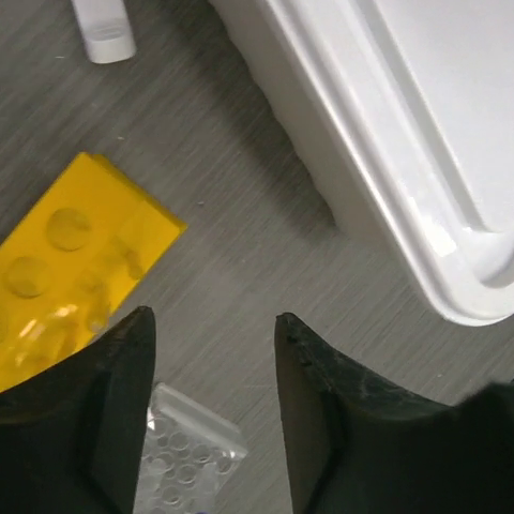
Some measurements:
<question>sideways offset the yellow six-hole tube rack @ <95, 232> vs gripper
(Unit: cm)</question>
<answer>left by 6.0 cm</answer>
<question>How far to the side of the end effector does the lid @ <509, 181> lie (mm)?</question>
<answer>right by 126 mm</answer>
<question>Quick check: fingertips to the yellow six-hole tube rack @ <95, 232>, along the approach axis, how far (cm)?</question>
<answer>approximately 7.7 cm</answer>
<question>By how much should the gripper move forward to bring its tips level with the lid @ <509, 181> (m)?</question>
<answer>approximately 0.069 m</answer>
